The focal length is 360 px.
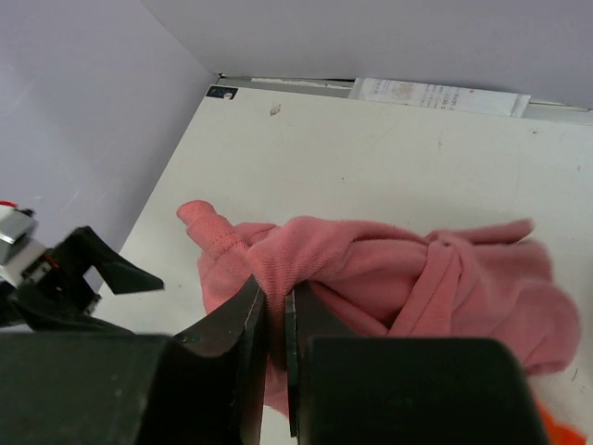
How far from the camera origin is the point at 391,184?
62.0cm

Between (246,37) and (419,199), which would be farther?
(246,37)

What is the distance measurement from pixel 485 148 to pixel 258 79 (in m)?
0.58

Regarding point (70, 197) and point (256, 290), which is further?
point (70, 197)

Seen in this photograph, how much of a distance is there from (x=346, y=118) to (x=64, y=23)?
1.959ft

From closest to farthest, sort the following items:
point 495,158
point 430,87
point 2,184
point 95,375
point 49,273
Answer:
point 95,375
point 49,273
point 495,158
point 430,87
point 2,184

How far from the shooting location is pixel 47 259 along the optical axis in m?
0.41

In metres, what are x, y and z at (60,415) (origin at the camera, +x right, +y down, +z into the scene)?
(-0.019, 0.015, 0.029)

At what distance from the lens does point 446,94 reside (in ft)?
2.09

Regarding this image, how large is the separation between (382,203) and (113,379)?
607mm

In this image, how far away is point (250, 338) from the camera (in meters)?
0.08

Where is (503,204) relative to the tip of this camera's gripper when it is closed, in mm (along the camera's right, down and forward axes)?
(306, -51, 372)

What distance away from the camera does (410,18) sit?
0.55m

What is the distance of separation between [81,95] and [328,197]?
0.59 m

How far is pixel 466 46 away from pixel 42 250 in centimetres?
63.9

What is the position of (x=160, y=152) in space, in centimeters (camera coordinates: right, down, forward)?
(-36.4, -20.2, 96.7)

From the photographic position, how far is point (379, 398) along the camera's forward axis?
0.097ft

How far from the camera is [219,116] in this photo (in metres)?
0.91

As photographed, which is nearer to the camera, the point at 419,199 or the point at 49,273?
the point at 49,273

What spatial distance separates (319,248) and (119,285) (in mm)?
424

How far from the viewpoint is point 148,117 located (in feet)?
2.99

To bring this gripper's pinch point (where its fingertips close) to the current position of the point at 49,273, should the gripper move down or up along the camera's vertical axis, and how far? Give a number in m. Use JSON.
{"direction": "down", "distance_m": 0.036}

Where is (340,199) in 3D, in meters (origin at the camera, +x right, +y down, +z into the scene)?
(0.079, -0.051, 0.658)

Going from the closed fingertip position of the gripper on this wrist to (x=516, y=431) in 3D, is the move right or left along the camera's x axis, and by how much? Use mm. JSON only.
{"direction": "right", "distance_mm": 23}

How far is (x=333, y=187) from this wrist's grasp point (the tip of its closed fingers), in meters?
0.54

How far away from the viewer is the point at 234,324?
8.1 centimetres

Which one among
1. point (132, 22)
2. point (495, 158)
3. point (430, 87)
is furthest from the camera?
point (132, 22)
